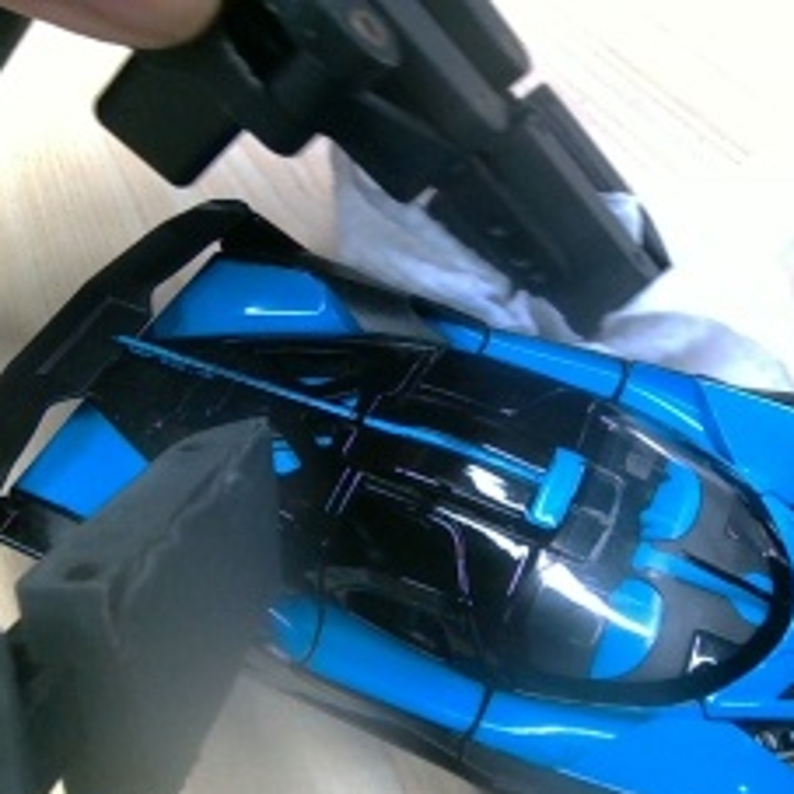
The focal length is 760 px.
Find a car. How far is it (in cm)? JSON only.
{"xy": [575, 603], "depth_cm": 9.4}
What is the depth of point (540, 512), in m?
0.095
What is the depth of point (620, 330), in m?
0.132
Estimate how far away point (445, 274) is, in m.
0.132
